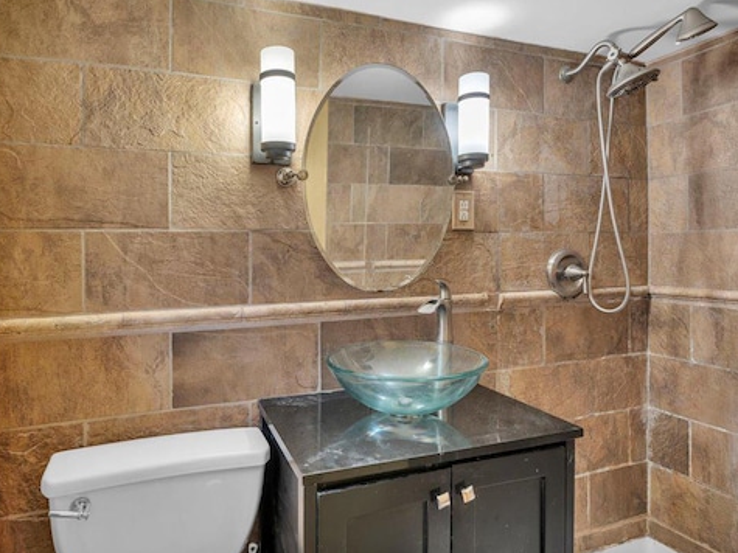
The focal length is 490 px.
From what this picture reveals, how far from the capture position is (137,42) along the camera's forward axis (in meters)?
1.39

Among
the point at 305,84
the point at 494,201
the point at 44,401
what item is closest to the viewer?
the point at 44,401

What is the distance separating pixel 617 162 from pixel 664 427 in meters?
1.17

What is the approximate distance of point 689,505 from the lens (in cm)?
218

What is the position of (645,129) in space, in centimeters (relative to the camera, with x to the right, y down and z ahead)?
(123, -66, 228)

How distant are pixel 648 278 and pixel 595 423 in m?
0.69

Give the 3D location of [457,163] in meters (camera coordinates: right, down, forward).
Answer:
(0.33, -0.43, 1.86)

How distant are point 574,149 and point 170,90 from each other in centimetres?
161

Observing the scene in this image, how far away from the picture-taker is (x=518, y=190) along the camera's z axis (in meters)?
2.00

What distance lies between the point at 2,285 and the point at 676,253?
250 centimetres

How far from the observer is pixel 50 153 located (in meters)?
1.31

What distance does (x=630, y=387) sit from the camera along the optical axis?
7.47 feet

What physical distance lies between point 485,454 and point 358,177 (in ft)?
3.09

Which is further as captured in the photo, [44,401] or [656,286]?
[656,286]

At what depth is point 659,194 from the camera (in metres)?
2.25

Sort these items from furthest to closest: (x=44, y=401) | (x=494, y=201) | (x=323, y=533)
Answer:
1. (x=494, y=201)
2. (x=44, y=401)
3. (x=323, y=533)

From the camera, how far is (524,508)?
1350 mm

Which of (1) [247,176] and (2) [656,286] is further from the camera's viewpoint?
(2) [656,286]

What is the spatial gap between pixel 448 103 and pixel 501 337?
0.93 m

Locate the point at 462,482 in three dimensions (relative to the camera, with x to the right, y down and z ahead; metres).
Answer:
(0.23, 0.51, 1.26)

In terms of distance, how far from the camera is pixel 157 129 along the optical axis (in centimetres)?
142

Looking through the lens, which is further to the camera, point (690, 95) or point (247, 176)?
point (690, 95)

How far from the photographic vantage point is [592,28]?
1.89 metres
